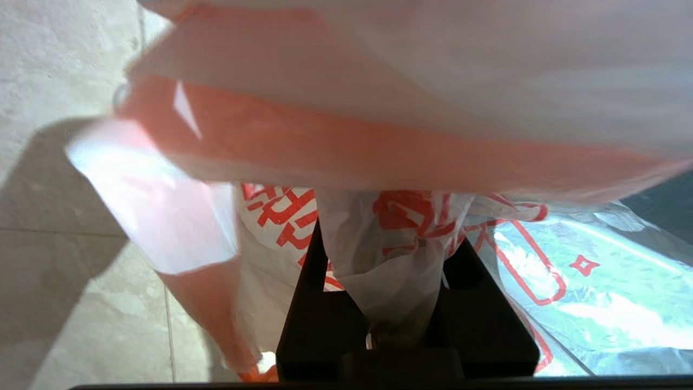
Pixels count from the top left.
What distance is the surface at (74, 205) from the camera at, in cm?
36 centimeters.
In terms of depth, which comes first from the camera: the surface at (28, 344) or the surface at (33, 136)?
The surface at (33, 136).
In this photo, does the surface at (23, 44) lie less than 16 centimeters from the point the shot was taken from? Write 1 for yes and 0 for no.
0
